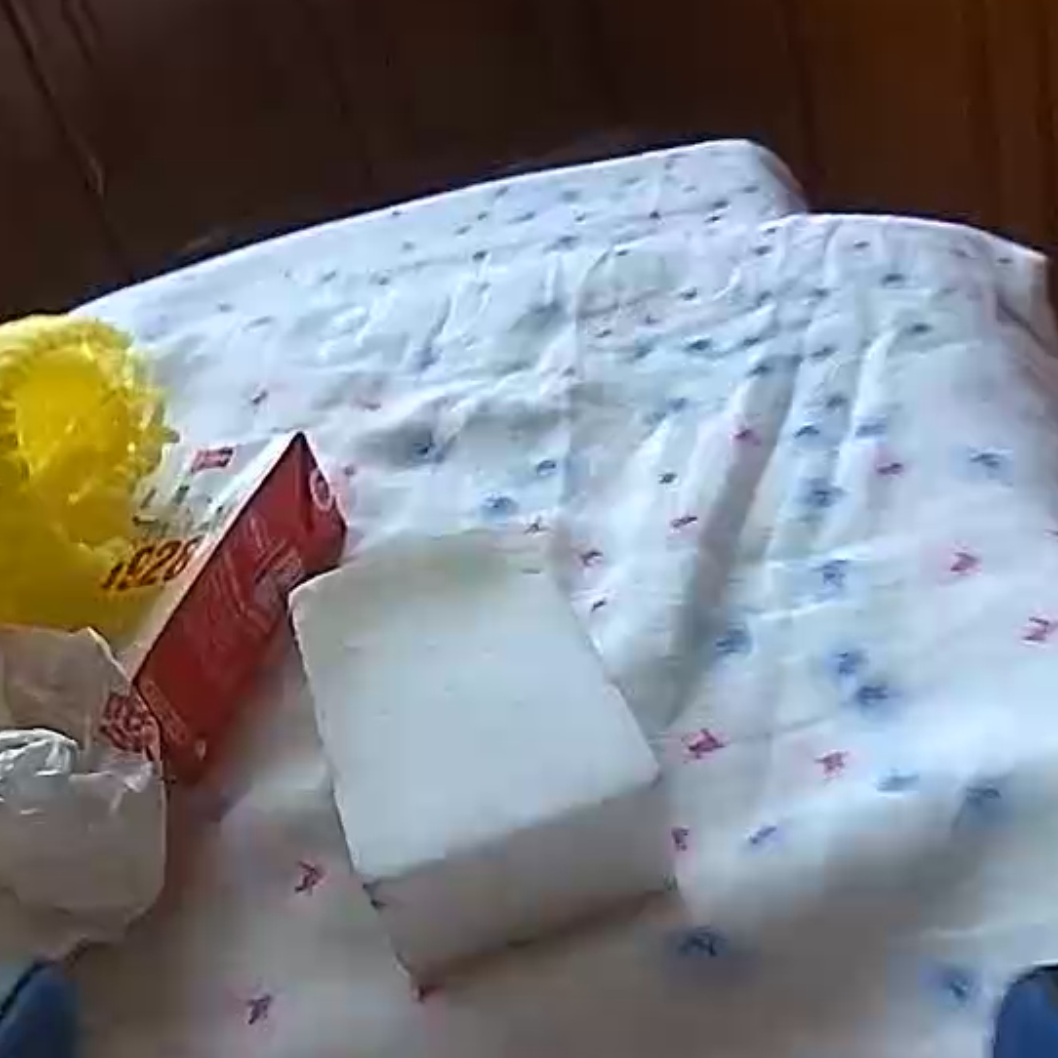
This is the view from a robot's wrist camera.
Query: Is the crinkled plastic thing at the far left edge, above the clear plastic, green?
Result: No, it's yellow.
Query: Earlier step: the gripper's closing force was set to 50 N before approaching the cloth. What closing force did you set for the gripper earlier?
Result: 50 N
Query: Give your best guess for how wide the foam block at (485,760) is. (in mm) Tell me briefly.
Result: About 48 mm across.
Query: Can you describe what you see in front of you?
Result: A plain white block sits on a white cloth with small red and blue marks, next to a red and white box, something yellow and crinkly, and some clear plastic, with a dark brown surface behind.
Query: Estimate the camera's range to the foam block at (485,760). (in mm) Answer in a sentence.
Result: Its depth is about 186 mm.
Query: Find the distance between the red box at (241,604) and the camera. (in mm) Answer in a sentence.
Result: It's roughly 259 mm from the lens.
